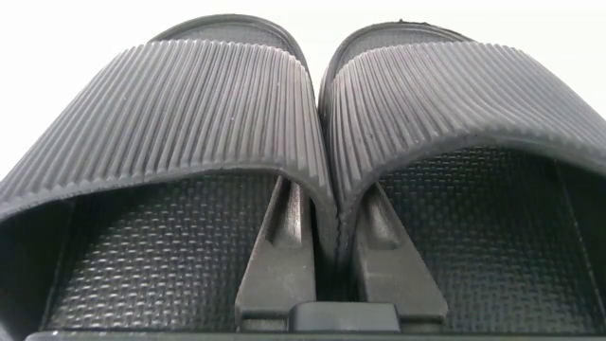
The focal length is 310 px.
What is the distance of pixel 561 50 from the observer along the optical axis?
276 mm

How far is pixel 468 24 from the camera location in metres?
0.283
